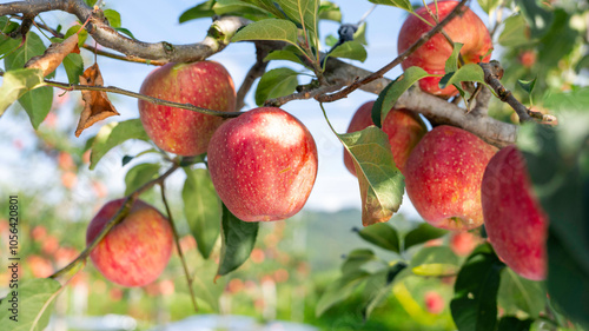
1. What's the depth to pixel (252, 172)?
52.3 cm
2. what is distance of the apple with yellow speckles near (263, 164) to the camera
52.3 cm
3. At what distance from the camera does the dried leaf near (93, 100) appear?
53.7 cm
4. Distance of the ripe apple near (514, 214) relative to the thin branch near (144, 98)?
27.2 cm
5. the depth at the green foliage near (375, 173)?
51.7 cm
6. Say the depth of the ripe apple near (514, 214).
43.5 cm
